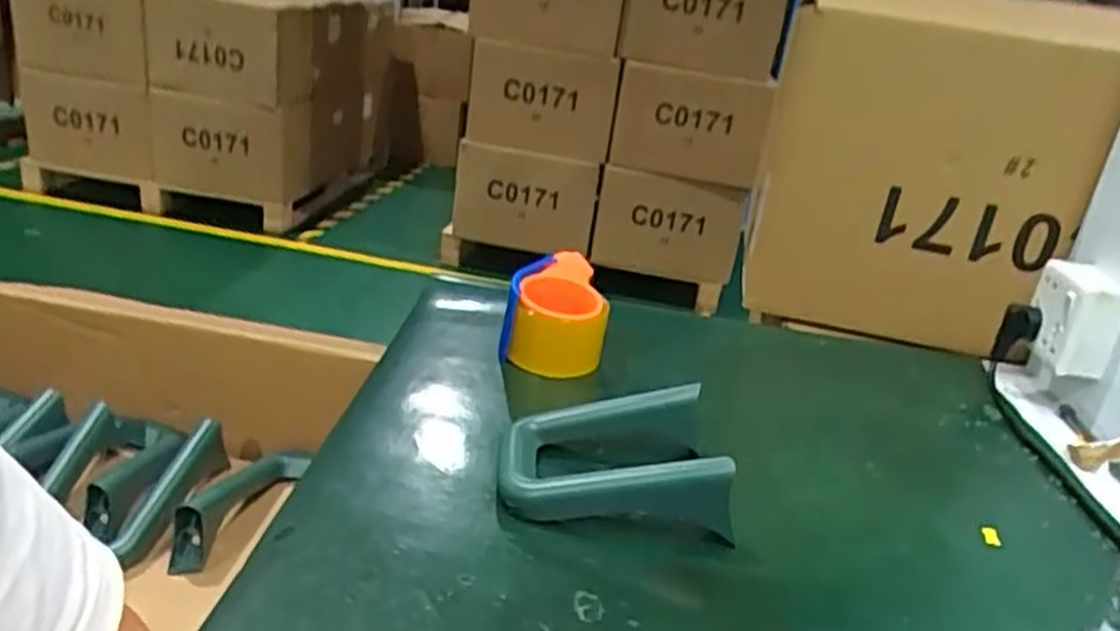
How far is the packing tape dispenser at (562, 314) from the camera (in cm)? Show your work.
Edge pixels: (557, 251), (556, 379)
Actual size ≈ 12.4 cm
Size in the image = √((557 − 556)² + (379 − 251)²) = 128 px
Focal length ≈ 810 px
Depth = focal length × actual size / size in the image = 810 × 12.4 / 128 = 78.5 cm
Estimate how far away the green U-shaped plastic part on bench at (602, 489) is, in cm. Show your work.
Edge pixels: (501, 441), (736, 467)
Actual size ≈ 17.0 cm
Size in the image = √((736 − 501)² + (467 − 441)²) = 236 px
Depth = focal length × actual size / size in the image = 810 × 17.0 / 236 = 58.3 cm
